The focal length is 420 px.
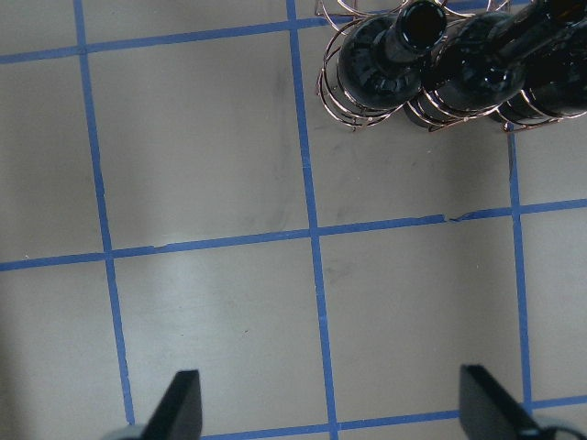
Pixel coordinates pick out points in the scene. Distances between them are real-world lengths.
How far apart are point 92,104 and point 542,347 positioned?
1.982ft

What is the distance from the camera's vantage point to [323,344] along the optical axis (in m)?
0.51

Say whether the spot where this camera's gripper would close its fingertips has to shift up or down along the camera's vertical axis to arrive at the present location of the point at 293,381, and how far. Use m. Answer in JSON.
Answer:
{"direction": "down", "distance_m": 0.138}

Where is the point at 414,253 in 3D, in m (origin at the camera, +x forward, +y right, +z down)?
(0.499, 0.136, 0.043)

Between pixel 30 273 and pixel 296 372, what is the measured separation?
0.34 meters

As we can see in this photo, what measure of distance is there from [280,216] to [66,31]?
32.3 centimetres

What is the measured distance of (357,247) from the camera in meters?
0.50

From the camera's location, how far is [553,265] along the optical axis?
0.50 meters

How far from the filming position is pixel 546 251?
49.9 centimetres

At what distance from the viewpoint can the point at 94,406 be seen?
1.681ft

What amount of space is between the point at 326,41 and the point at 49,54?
318 mm

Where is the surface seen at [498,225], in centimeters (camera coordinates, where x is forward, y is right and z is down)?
(49.7, 23.4, 0.9)

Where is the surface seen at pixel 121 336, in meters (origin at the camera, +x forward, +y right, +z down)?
(0.506, -0.212, 0.143)

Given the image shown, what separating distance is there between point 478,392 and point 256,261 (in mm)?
385

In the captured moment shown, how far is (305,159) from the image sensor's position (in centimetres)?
49.1

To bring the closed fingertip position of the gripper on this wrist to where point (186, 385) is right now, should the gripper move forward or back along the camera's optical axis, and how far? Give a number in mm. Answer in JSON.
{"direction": "back", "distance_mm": 29}

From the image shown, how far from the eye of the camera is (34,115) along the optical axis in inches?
19.21

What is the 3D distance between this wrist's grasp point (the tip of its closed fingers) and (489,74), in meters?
0.27

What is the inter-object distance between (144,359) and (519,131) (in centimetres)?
50.9

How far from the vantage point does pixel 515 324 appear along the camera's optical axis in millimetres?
505

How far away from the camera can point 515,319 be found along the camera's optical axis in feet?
1.66

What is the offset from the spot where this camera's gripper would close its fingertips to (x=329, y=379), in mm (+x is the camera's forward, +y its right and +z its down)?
(350, 26, 135)
